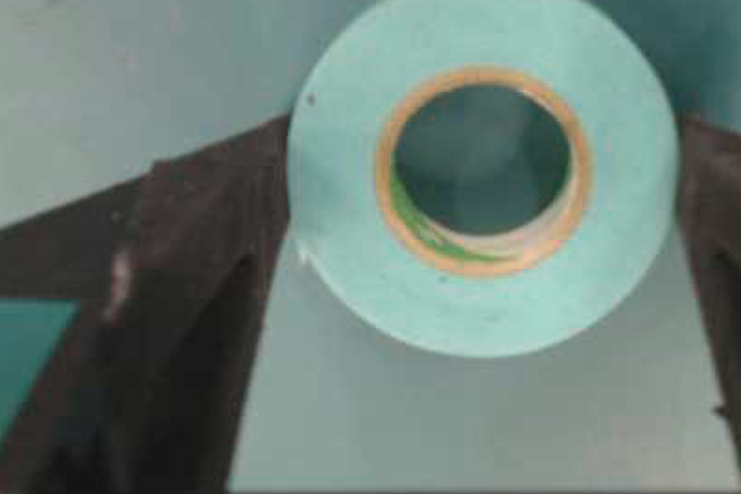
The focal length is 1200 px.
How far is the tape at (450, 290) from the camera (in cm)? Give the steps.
Physical size ≈ 5.3 cm
Edge pixels: (345, 303), (619, 29)
Apparent size = sqrt((619 - 345)^2 + (303 - 29)^2) = 387 px
Distance = focal length * physical size / apparent size = 1200 * 5.3 / 387 = 16.4 cm
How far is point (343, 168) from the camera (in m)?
0.163
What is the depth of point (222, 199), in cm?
12.4
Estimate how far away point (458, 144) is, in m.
0.174
